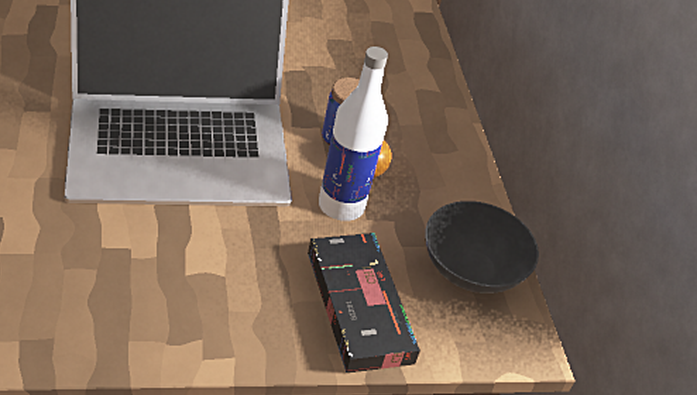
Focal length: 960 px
The scene depth at the laptop at (177, 89) is 1.6 metres.
The scene depth at the bottle at (356, 144) is 1.4 metres.
The actual distance between the box at (361, 304) and the laptop at (177, 89) is close to 0.5 metres.
